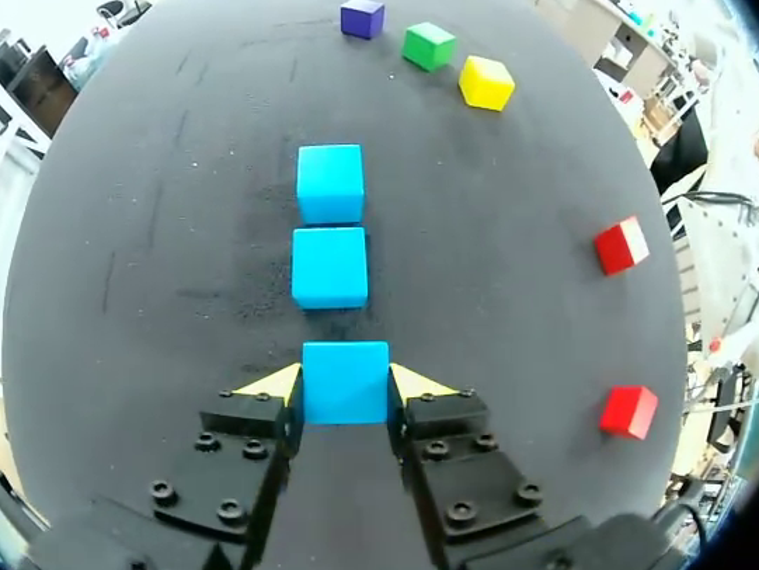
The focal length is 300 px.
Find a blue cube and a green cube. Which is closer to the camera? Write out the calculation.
Blue cube: pixel (328, 277), depth ≈ 12.0 cm
Green cube: pixel (430, 45), depth ≈ 17.9 cm
Depths: 12.0 < 17.9
Closer: blue cube
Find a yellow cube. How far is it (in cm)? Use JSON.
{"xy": [486, 80], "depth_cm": 16.4}
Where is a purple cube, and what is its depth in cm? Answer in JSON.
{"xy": [361, 14], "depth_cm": 19.2}
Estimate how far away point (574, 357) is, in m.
0.13
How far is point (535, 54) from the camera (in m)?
0.23
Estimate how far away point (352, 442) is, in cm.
12.4
